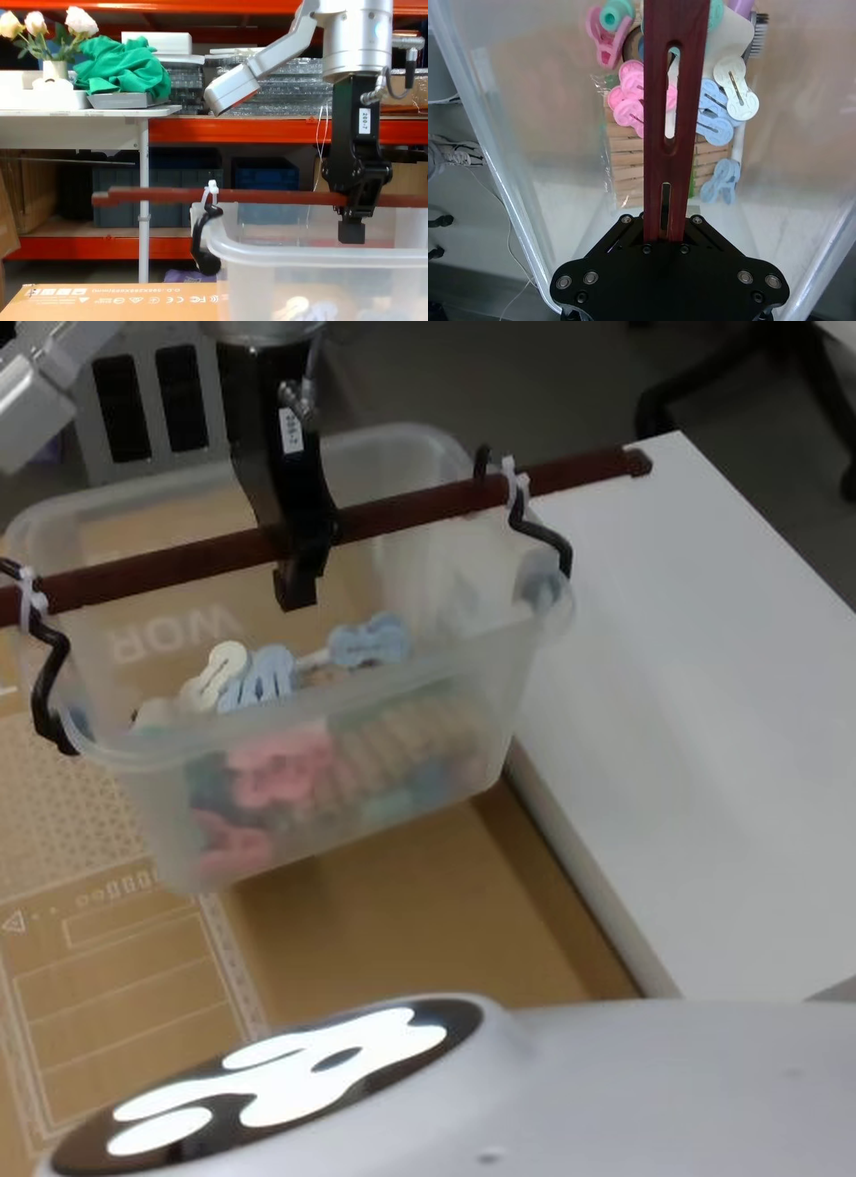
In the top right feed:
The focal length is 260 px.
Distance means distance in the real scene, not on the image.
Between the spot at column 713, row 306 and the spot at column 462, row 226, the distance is 166.1 cm.
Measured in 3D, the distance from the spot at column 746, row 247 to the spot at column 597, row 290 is 37.8 cm.
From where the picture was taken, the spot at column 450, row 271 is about 164.2 cm away.
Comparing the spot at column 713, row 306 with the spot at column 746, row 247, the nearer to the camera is the spot at column 713, row 306.
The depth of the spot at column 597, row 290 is 10.5 cm.
